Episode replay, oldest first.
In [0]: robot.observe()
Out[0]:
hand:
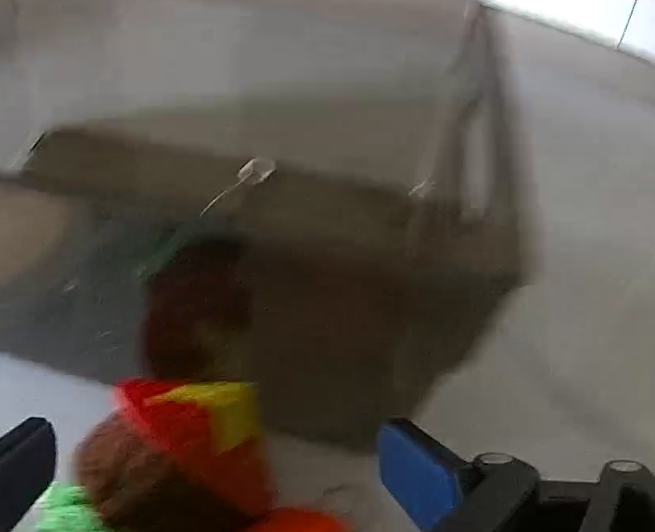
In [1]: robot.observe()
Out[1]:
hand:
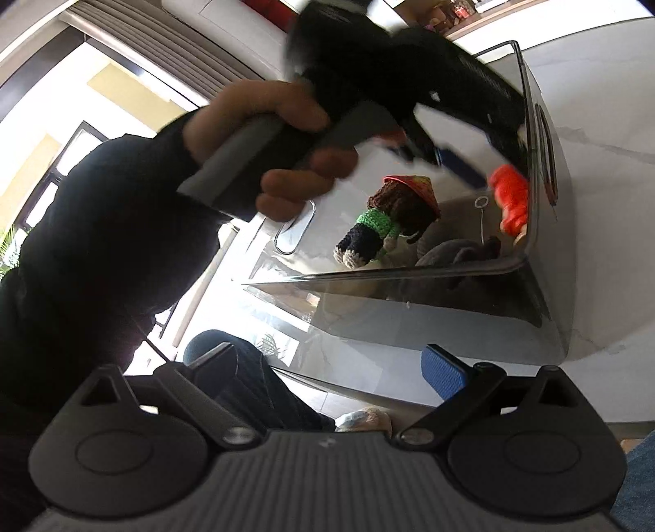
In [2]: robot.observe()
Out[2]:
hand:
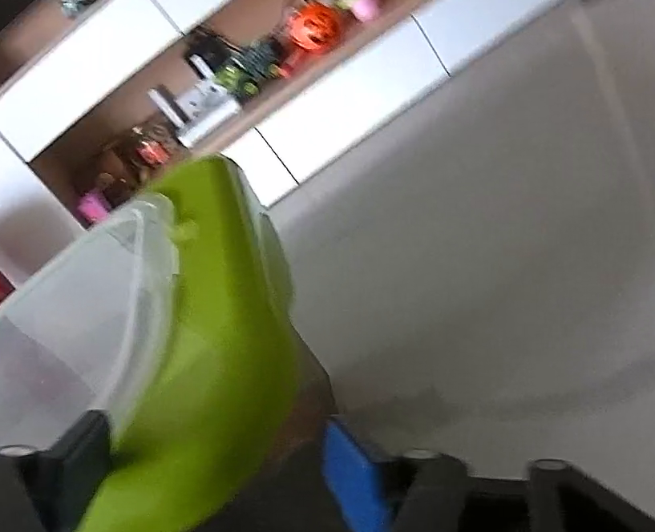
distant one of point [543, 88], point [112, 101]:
Point [112, 101]
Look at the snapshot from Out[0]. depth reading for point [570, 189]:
322 millimetres
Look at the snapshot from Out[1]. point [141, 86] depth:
1686 millimetres
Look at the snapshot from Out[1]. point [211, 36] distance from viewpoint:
1343 millimetres
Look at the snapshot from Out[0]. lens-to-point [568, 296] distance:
265 millimetres
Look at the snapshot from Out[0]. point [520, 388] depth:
228 millimetres
